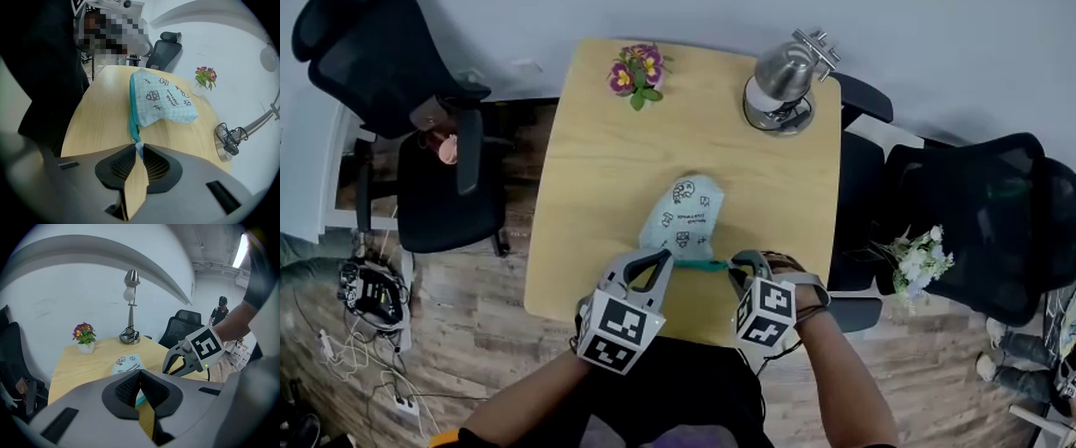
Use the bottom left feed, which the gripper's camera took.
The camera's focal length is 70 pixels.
**Distance to the spot at pixel (195, 301) exceeds distance to the spot at pixel (114, 343) by how much (meters)? Answer in a sentence.**
The extra depth of the spot at pixel (195, 301) over the spot at pixel (114, 343) is 1.813 meters.

**Distance to the spot at pixel (132, 306) exceeds distance to the spot at pixel (111, 367) by how much (meters)? Answer in a sentence.**
The extra depth of the spot at pixel (132, 306) over the spot at pixel (111, 367) is 0.154 meters.

**Distance to the spot at pixel (146, 302) exceeds distance to the spot at pixel (85, 353) by how much (meters)? Answer in a sentence.**
The extra depth of the spot at pixel (146, 302) over the spot at pixel (85, 353) is 0.551 meters.

